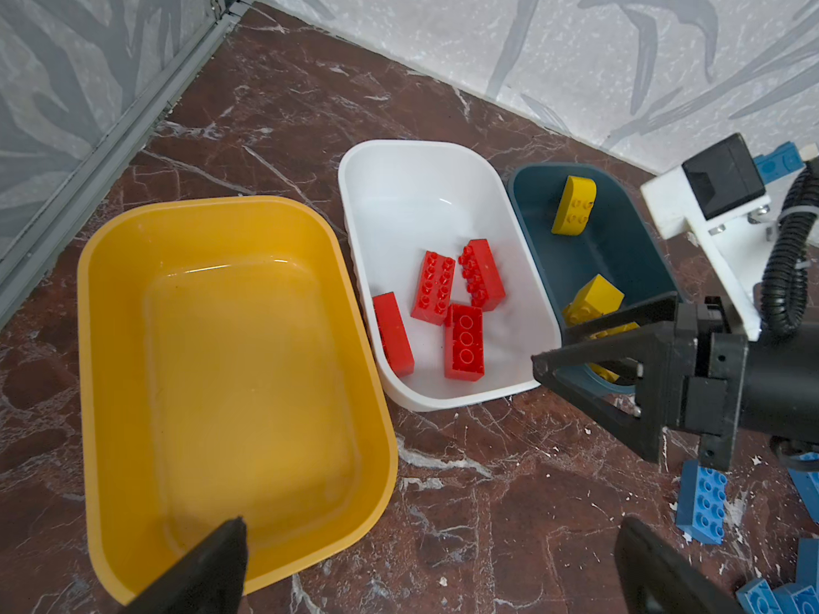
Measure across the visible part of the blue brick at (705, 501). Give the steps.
Real size: about 4.2 cm
Edge pixels: (678, 500), (724, 503)
Size in pixels = sqrt((724 - 678)^2 + (503 - 500)^2) = 46 px
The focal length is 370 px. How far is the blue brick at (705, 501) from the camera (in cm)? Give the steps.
Distance = focal length * real size / size in pixels = 370 * 4.2 / 46 = 33.8 cm
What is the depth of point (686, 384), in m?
0.179
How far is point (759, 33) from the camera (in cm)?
46.0
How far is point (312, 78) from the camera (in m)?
0.455
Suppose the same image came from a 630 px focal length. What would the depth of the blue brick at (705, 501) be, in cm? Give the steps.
Distance = focal length * real size / size in pixels = 630 * 4.2 / 46 = 57.5 cm
